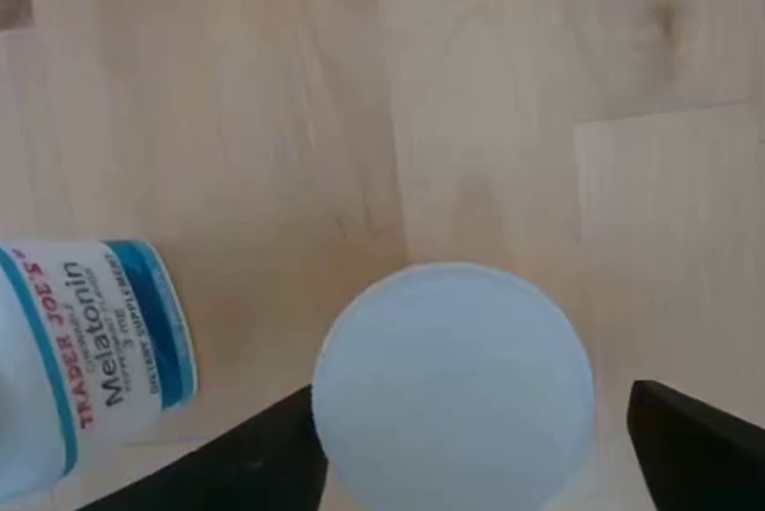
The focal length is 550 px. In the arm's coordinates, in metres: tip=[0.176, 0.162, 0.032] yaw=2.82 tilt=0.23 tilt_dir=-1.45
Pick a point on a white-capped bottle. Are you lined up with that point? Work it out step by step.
White-capped bottle: pixel (453, 399)
Spot straight below the gripper: (479, 401)
Offset right in the picture ≈ -0.003 m
Offset up in the picture ≈ 0.007 m
Picture right, in the arm's axes = (cos(yaw), sin(yaw)) = (cos(2.82), sin(2.82)) = (-0.949, 0.316)
Picture up, in the arm's axes = (-sin(yaw), cos(yaw)) = (-0.316, -0.949)
Move = offset right · picture right + offset up · picture up = -0.003 · (-0.949, 0.316) + 0.007 · (-0.316, -0.949) = (0.001, -0.008) m
New position = tip + move = (0.176, 0.162) + (0.001, -0.008) = (0.177, 0.154) m
Length of the move = √(0.001² + (-0.008)²) = 0.008 m
Lined up (within 0.02 m)? 0.008 < 0.02, so yes
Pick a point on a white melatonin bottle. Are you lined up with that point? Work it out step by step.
White melatonin bottle: pixel (26, 364)
Spot straight below the gripper: (479, 401)
Offset right in the picture ≈ -0.080 m
Offset up in the picture ≈ 0.009 m
Picture right, in the arm's axes = (cos(yaw), sin(yaw)) = (cos(2.82), sin(2.82)) = (-0.949, 0.316)
Picture up, in the arm's axes = (-sin(yaw), cos(yaw)) = (-0.316, -0.949)
Move = offset right · picture right + offset up · picture up = -0.080 · (-0.949, 0.316) + 0.009 · (-0.316, -0.949) = (0.073, -0.034) m
New position = tip + move = (0.176, 0.162) + (0.073, -0.034) = (0.249, 0.128) m
Length of the move = √(0.073² + (-0.034)²) = 0.081 m
Lined up (within 0.02 m)? 0.081 ≥ 0.02, so no
